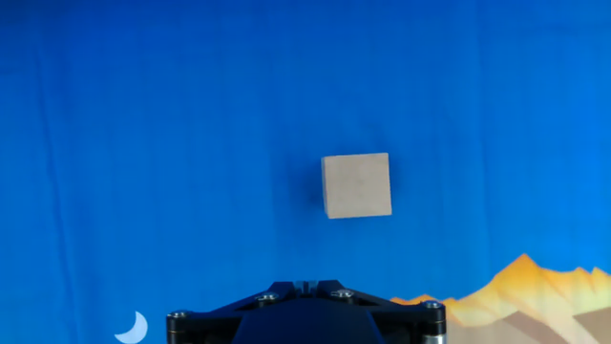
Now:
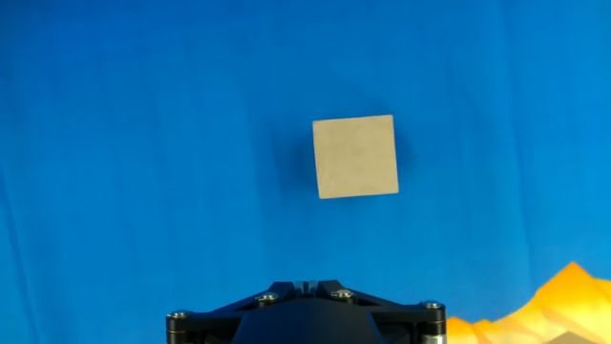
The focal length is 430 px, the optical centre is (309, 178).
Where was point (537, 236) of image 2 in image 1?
[494, 230]
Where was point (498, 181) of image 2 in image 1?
[466, 183]
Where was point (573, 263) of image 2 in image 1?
[524, 254]
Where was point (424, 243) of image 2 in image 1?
[405, 231]
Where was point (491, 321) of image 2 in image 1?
[456, 299]
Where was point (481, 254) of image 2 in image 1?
[450, 243]
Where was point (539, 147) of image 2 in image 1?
[498, 159]
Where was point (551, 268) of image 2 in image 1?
[505, 257]
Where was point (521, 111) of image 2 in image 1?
[484, 129]
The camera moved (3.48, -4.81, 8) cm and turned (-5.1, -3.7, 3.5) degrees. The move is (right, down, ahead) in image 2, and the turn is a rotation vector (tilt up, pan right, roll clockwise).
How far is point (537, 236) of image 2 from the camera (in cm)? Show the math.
Match in image 1: (494, 230)
Lens distortion: small
With the camera's turn undone = (494, 230) rotated by (5.1, 3.7, -3.5) degrees = (528, 180)
Parallax in y = 180 - 236 = -56 px
Pixels from centre = 180 - 178 = 2 px
Depth = (focal length × move down - pixels from centre × move ahead) / parallax = (430 × (-4.81) - 2 × 8) / (-56) = (-2068.3 - 16) / (-56) = -2084.3 / (-56) = 37.2 cm
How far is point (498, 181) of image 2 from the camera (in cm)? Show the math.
Match in image 1: (466, 183)
Lens distortion: small
With the camera's turn undone = (466, 183) rotated by (5.1, 3.7, -3.5) degrees = (498, 134)
Parallax in y = 134 - 181 = -47 px
Pixels from centre = 134 - 178 = -44 px
Depth = (focal length × move down - pixels from centre × move ahead) / parallax = (430 × (-4.81) - (-44) × 8) / (-47) = (-2068.3 - (-352)) / (-47) = -1716.3 / (-47) = 36.5 cm
